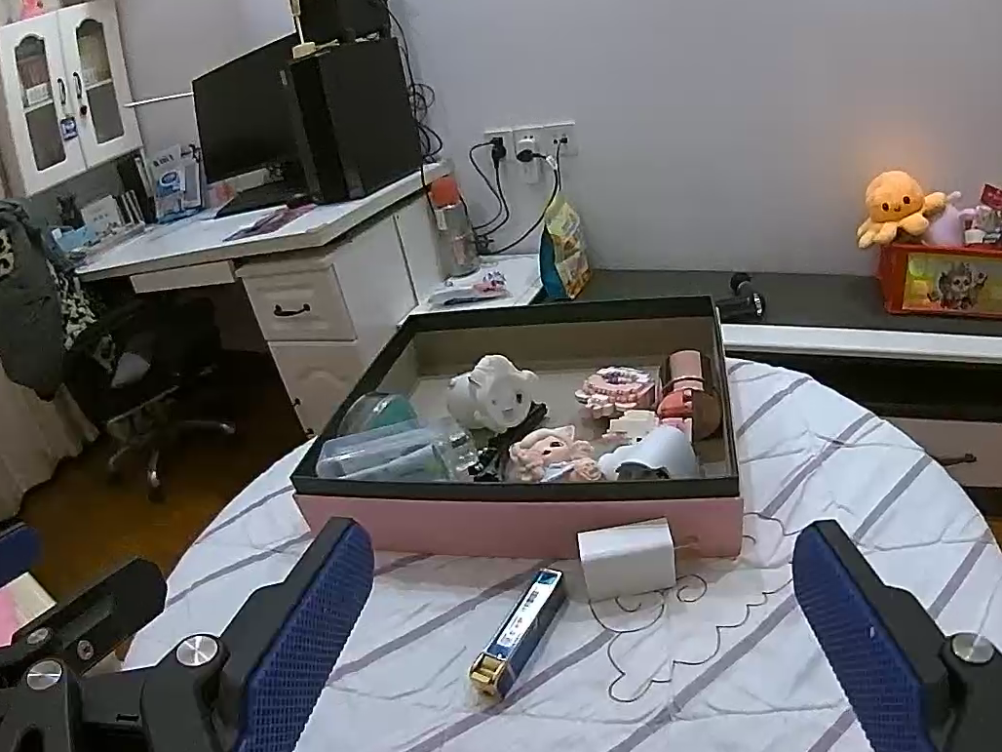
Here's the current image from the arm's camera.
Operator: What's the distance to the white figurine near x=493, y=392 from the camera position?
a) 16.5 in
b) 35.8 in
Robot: a
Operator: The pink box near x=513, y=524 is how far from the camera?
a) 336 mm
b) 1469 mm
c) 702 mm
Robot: a
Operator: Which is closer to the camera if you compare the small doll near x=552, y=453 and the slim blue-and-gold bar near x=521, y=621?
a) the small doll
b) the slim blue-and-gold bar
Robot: b
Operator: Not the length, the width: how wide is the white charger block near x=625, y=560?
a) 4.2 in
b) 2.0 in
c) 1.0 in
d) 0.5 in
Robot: b
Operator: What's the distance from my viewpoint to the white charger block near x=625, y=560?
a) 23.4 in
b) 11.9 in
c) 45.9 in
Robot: b
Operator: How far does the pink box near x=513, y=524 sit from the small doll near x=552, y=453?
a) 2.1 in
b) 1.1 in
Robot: a
